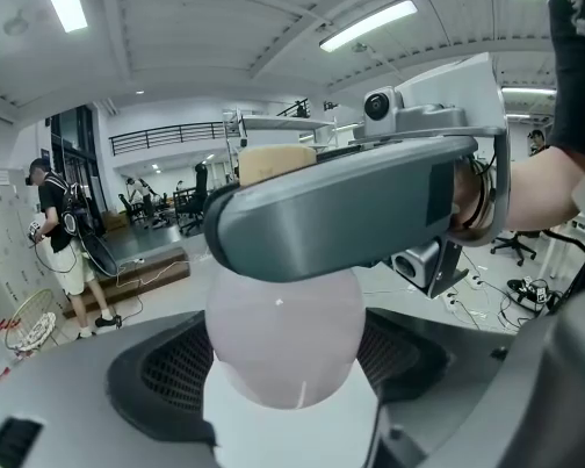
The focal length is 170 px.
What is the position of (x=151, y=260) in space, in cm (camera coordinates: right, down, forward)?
(-193.7, 39.3, 199.2)

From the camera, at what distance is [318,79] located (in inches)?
113.73

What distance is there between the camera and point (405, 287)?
1.376 metres

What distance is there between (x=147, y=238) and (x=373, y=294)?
3.725 m

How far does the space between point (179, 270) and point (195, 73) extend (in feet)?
9.719

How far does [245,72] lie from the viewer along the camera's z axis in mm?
2286

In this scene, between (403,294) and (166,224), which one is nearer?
(403,294)

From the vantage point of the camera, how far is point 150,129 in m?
5.216

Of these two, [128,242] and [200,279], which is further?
[128,242]

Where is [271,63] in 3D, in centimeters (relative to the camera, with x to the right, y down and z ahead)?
(-29.2, -255.3, 193.5)

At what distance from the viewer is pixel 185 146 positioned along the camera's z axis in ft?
21.082

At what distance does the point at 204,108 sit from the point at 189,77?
592.3cm

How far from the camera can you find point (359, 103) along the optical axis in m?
3.954

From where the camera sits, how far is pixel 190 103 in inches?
226.31

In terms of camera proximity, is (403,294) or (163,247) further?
(163,247)

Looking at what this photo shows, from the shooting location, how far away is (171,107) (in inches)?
209.63

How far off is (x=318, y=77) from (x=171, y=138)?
6650mm
